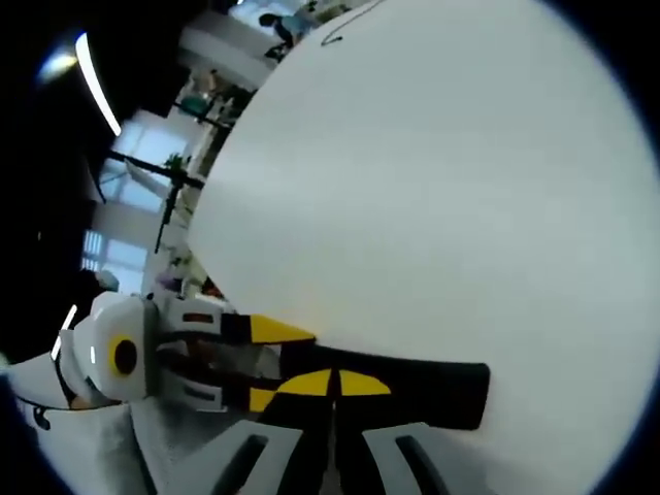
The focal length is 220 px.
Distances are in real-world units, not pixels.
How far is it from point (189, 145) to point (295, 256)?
10.873 feet

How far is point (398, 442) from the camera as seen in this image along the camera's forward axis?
0.05m

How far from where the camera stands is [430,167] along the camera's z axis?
0.14m

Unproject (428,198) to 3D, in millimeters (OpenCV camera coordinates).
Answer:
(66, -45, 133)

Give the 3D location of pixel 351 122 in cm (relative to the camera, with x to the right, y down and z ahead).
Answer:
(2.1, -15.7, 20.3)

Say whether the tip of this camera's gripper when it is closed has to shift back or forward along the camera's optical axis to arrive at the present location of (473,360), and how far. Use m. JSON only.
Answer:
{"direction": "back", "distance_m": 0.034}

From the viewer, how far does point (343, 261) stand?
0.556 feet

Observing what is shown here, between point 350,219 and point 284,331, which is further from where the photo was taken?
point 350,219

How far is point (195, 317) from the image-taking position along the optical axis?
13.2 cm

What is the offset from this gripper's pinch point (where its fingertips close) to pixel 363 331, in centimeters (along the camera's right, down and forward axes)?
(1.0, -0.9, 1.7)

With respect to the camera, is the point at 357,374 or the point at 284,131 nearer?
the point at 357,374

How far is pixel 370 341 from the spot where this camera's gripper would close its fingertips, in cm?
1.9

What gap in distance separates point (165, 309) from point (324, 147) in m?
0.22

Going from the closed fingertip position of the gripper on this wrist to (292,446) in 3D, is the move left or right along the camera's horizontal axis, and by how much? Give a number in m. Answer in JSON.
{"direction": "left", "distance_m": 0.022}

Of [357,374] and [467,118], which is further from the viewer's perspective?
[467,118]

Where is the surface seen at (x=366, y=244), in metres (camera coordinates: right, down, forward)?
(0.025, -0.014, 0.159)

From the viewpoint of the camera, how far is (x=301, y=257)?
0.20 meters

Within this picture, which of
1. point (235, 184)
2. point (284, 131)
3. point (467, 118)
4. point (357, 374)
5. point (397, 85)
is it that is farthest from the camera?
point (235, 184)

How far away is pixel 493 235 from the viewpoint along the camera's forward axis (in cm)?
10.1

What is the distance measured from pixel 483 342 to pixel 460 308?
25 millimetres

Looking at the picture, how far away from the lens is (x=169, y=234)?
2627 millimetres

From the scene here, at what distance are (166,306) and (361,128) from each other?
0.24 meters

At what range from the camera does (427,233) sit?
130 mm

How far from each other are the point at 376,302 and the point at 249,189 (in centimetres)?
29.6

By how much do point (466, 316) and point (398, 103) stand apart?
0.20 m

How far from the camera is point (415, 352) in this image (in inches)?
4.63

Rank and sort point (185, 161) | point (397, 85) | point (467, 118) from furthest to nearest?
point (185, 161)
point (397, 85)
point (467, 118)
